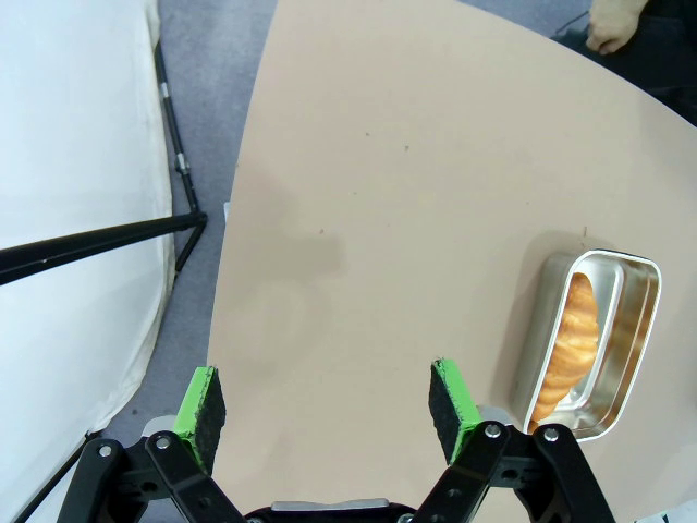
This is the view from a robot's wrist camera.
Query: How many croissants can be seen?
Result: Just one.
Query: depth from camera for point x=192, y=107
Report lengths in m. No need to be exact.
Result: The depth of point x=192, y=107 is 1.07 m.
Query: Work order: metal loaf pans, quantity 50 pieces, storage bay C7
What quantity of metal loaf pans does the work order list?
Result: 50 pieces
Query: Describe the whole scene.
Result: A gripper with black and green fingertips reaches over a tan tabletop, where a shiny metal pan holds a croissant. White fabric and black poles stand on the left beside a grey-blue floor. Part of a person's hand shows at the top right.
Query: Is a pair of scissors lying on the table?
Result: No, there are no scissors on the table.
